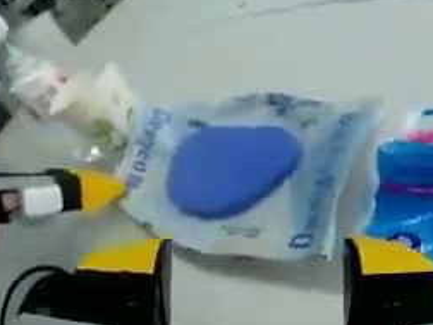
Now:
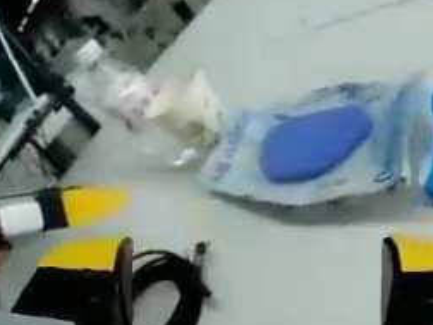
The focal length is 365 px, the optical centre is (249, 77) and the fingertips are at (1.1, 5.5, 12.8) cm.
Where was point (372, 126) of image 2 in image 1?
[300, 159]
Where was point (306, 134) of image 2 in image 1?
[222, 155]
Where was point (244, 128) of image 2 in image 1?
[155, 133]
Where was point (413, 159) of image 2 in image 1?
[342, 223]
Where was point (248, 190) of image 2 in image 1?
[149, 216]
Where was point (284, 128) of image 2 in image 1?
[198, 139]
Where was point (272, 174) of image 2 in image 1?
[177, 201]
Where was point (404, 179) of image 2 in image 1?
[325, 255]
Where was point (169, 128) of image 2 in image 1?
[73, 123]
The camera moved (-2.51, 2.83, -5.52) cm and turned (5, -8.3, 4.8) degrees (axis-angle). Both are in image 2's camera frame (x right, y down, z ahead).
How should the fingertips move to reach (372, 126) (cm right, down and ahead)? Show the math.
Same point in image 1: (300, 159)
Lens distortion: small
Corrected for the turn = (300, 159) rotated by (-5, 8.3, -4.8) degrees = (366, 189)
Parallax in y = 189 - 126 = 63 px
Pixels from centre = 189 - 77 = 112 px
Depth = (focal length * move down - pixels from centre * move ahead) / parallax = (365 * 2.83 - 112 * (-5.52)) / 63 = (1032.95 - (-618.24)) / 63 = 1651.19 / 63 = 26.2 cm
Right of the camera ≈ 9.2 cm
Down from the camera ≈ 3.7 cm
From the fingertips = (right, down, depth) - fingertips = (9.2, 3.7, 26.2) - (1.1, 5.5, 12.8) = (8.1, -1.8, 13.4) cm
Would the fingertips close on that exact spot? no
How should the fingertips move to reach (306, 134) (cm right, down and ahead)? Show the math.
Same point in image 1: (222, 155)
Lens distortion: small
Corrected for the turn = (222, 155) rotated by (-5, 8.3, -4.8) degrees = (283, 189)
Parallax in y = 189 - 134 = 55 px
Pixels from centre = 189 - 77 = 112 px
Depth = (focal length * move down - pixels from centre * move ahead) / parallax = (365 * 2.83 - 112 * (-5.52)) / 55 = (1032.95 - (-618.24)) / 55 = 1651.19 / 55 = 30.0 cm
Right of the camera ≈ 4.8 cm
Down from the camera ≈ 4.8 cm
From the fingertips = (right, down, depth) - fingertips = (4.8, 4.8, 30.0) - (1.1, 5.5, 12.8) = (3.7, -0.7, 17.2) cm
Would the fingertips close on that exact spot? no
